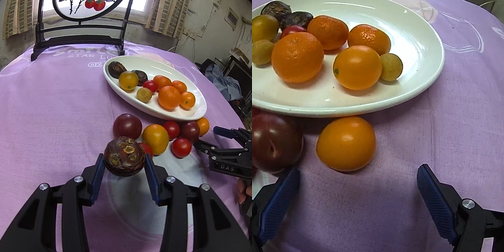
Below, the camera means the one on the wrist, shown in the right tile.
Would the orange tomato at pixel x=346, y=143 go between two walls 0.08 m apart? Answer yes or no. Yes
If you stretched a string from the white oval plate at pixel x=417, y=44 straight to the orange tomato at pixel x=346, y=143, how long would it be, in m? 0.166 m
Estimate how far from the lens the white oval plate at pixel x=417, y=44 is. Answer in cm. 20.5 cm
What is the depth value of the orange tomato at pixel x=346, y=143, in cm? 10.6 cm
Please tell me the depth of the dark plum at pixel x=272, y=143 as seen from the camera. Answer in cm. 9.7 cm
